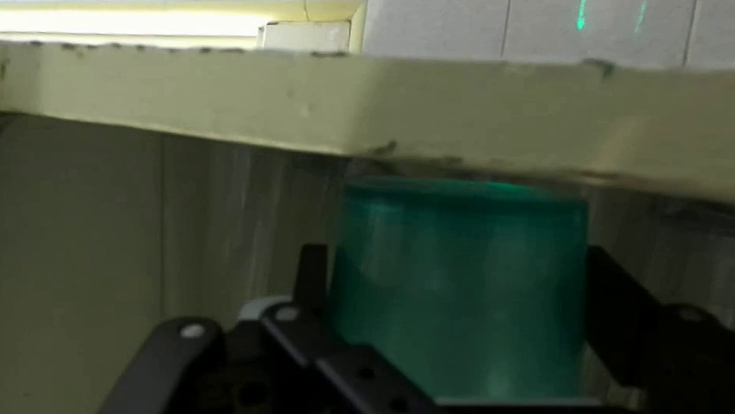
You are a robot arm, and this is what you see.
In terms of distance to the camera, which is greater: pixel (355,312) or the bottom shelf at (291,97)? Pixel (355,312) is more distant.
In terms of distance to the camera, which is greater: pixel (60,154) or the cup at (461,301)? Pixel (60,154) is more distant.
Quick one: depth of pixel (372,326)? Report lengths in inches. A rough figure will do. Around 6 inches.
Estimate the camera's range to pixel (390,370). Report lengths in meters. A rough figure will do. That's 0.09 meters.
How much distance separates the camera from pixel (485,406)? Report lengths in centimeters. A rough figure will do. About 10 centimeters from the camera.
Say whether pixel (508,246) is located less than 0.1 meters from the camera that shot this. No
